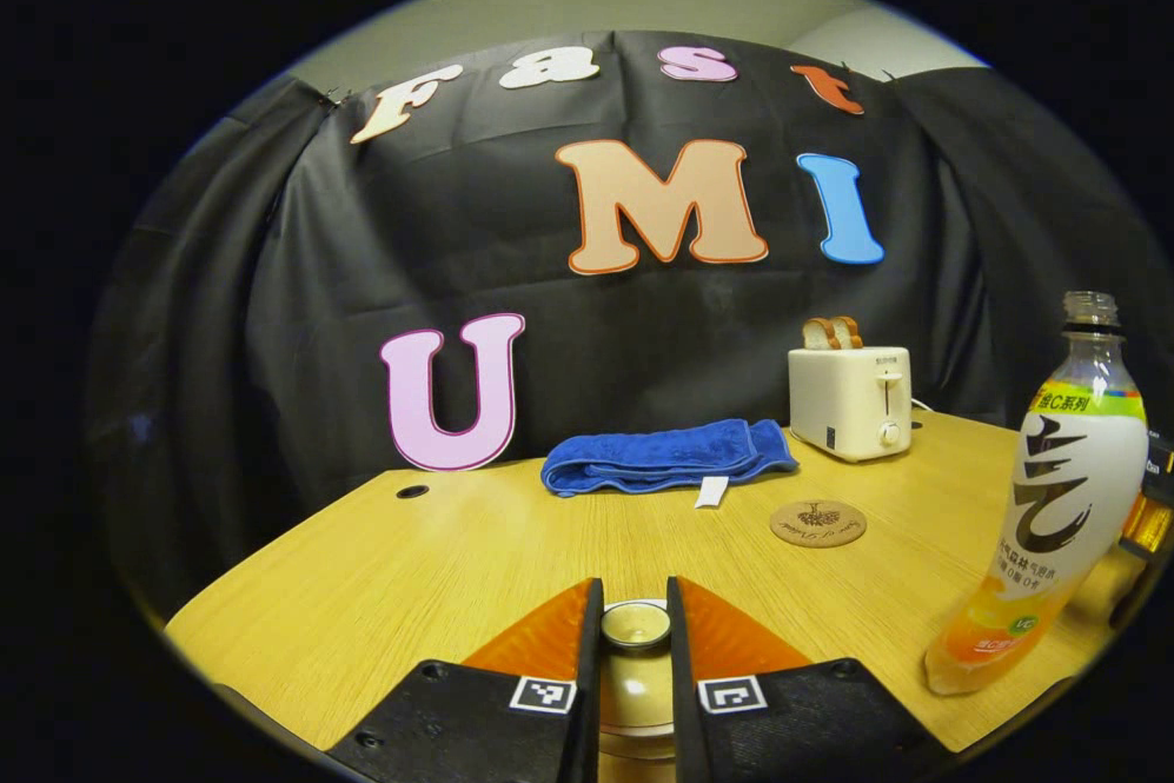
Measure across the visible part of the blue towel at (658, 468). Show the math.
Physical size ~ 32.1 cm
Edge pixels: (543, 482), (790, 454)
Size in the image = sqrt((790 - 543)**2 + (482 - 454)**2) = 249 px
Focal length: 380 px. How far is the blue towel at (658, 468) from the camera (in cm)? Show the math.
Depth = focal length * physical size / size in the image = 380 * 32.1 / 249 = 49.0 cm
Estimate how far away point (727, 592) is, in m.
0.24
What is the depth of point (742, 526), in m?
0.33
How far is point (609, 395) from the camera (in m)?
0.62
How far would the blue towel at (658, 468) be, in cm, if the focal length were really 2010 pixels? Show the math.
Depth = focal length * physical size / size in the image = 2010 * 32.1 / 249 = 259.1 cm
